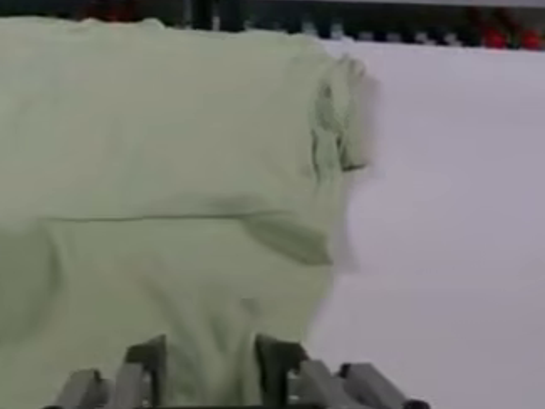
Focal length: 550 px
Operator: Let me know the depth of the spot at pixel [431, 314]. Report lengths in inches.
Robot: Close to 10.2 in.
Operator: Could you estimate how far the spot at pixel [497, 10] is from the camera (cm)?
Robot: Close to 133.2 cm.
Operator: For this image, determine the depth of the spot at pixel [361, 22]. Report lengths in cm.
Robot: Around 132.6 cm.
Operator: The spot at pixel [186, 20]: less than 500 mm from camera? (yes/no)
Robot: No
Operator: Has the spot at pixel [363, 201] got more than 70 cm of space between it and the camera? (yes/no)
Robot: No
